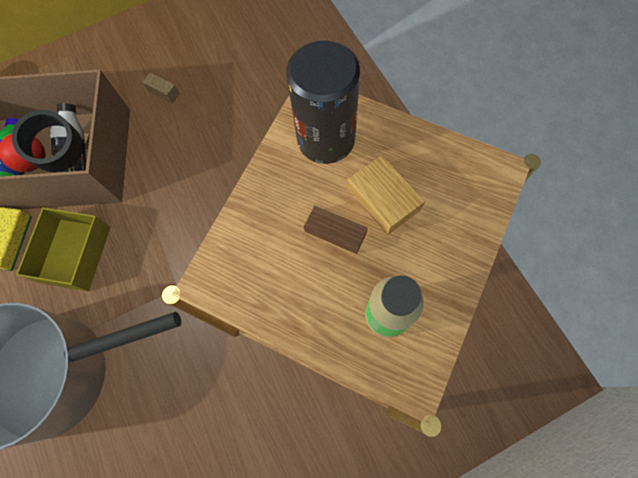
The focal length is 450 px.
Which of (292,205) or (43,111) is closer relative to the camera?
(292,205)

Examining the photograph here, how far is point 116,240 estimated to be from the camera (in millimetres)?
812

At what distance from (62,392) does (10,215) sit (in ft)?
1.186

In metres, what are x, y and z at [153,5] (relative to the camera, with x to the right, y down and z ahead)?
(-0.359, -0.507, 0.983)

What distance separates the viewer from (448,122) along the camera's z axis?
5.517 ft

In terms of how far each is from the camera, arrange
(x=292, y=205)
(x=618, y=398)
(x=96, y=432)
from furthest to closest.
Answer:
(x=96, y=432), (x=618, y=398), (x=292, y=205)

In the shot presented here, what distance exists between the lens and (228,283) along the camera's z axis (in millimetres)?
466

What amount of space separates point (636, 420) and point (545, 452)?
0.379 ft

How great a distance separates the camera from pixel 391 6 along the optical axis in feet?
6.113

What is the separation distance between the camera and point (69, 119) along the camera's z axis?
79.8 centimetres

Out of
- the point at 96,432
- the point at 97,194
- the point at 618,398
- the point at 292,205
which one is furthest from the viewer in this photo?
the point at 97,194

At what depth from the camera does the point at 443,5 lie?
1854 mm

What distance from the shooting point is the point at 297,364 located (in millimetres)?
733

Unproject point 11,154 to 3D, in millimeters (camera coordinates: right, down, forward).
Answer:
(-522, -143, 768)

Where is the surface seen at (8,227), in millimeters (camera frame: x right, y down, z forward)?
(-543, -20, 791)

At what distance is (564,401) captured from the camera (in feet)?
2.298

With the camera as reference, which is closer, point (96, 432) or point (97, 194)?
point (96, 432)

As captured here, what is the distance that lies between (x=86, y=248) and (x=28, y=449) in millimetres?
325

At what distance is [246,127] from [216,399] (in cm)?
49.7

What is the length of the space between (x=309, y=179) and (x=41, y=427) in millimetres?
504

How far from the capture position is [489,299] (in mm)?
754

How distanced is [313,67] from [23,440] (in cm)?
61.9
